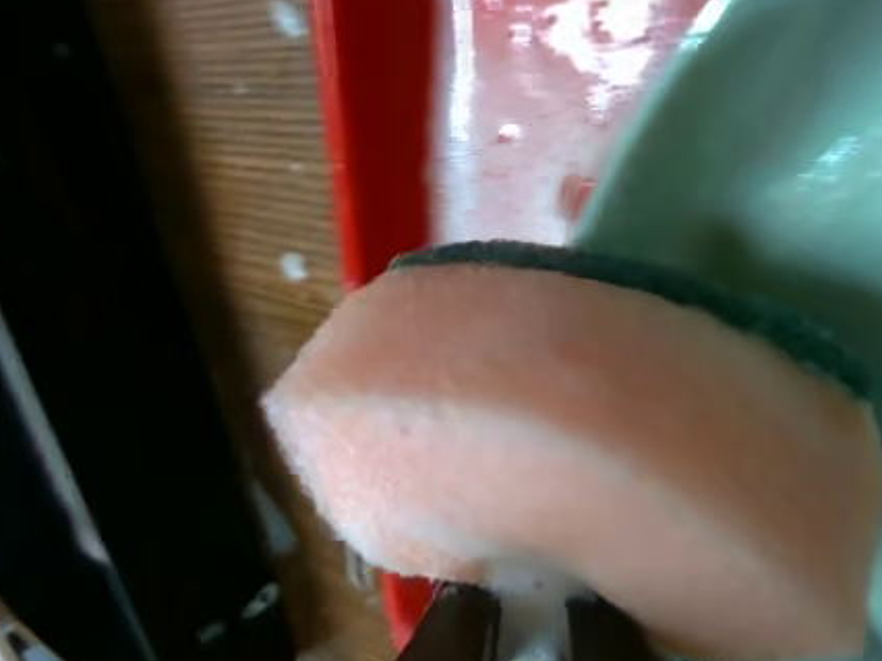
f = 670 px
Prompt: Need to know how long the sponge is before moving on.
Response: About 2.9 inches.

Prompt: Jaw opening for the sponge?
Response: About 1.6 inches.

